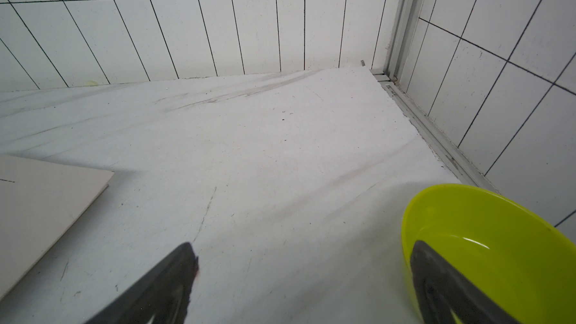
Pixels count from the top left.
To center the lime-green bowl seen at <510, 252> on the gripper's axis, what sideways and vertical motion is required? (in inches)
right by 6.3 in, down by 2.5 in
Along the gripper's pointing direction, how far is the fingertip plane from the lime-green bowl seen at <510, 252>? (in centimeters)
4.8 cm
